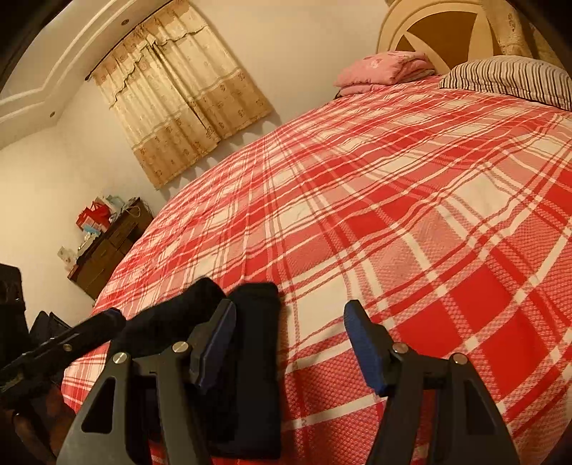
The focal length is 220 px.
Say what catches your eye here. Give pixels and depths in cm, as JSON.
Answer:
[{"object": "pants", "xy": [256, 340], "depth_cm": 14.1}, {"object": "dark dresser", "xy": [111, 243], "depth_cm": 157.2}]

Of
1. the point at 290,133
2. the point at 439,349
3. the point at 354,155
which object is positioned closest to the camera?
the point at 439,349

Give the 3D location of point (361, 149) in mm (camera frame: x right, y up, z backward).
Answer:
(133, 176, -360)

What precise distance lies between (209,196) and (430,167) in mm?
641

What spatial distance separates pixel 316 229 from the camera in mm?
242

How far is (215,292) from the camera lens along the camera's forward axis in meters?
0.163

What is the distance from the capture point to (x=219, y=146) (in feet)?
6.710

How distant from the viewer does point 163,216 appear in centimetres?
92.8

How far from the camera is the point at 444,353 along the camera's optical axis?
84 millimetres

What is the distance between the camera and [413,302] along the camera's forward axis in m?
0.119

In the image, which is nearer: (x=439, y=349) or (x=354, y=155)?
(x=439, y=349)

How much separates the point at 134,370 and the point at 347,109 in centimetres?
96.0

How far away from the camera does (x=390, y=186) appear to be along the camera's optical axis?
0.227 meters

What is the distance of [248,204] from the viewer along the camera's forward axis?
422 mm

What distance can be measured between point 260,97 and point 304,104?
17.79 inches

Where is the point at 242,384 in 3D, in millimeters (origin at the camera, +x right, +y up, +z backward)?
(-28, -86, -113)

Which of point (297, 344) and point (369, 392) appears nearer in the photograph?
point (369, 392)

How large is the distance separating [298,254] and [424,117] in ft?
1.407
